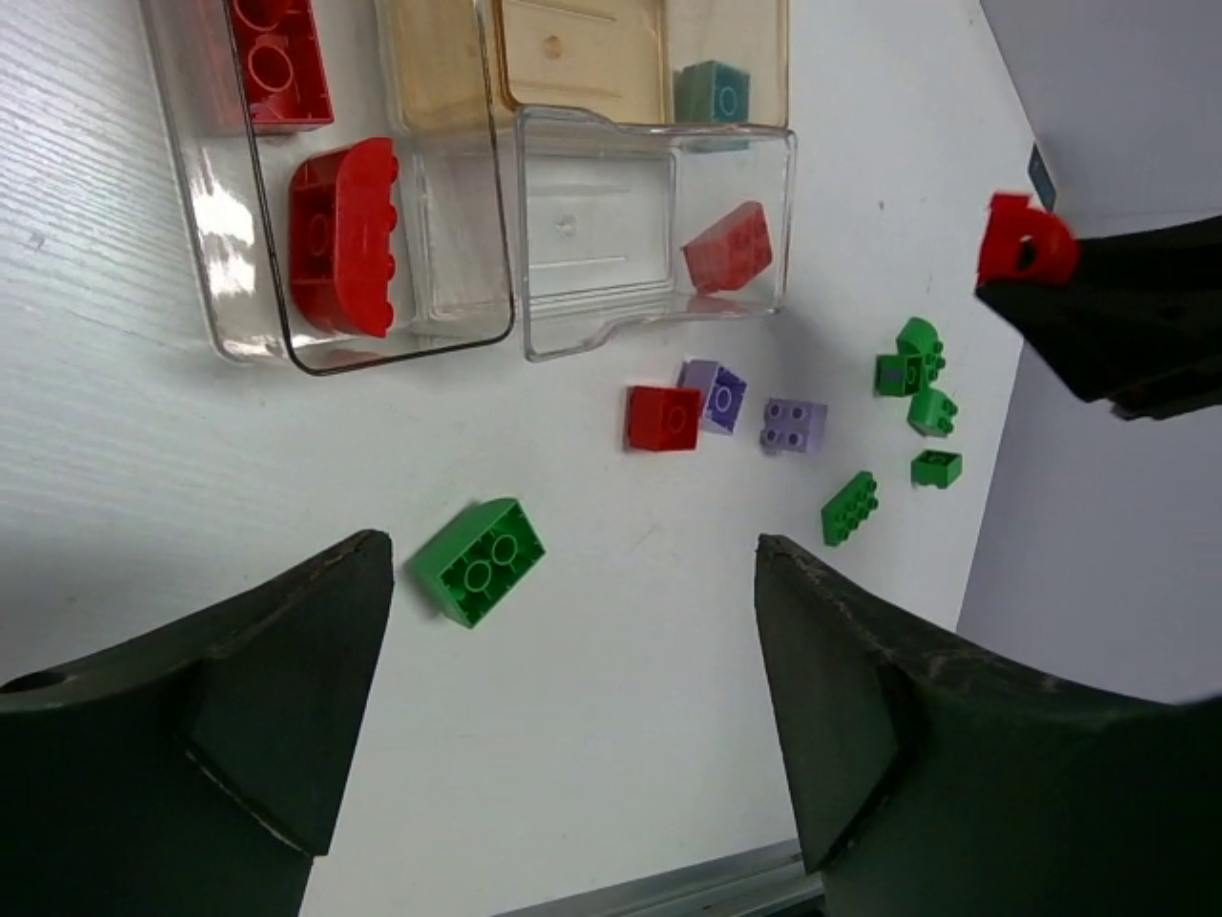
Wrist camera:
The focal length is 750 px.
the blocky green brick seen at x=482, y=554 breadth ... 50 mm
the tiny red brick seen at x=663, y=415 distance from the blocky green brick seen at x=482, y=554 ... 122 mm
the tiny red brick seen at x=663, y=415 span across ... 39 mm
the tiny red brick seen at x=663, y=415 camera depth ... 376 mm
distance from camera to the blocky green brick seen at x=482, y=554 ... 309 mm
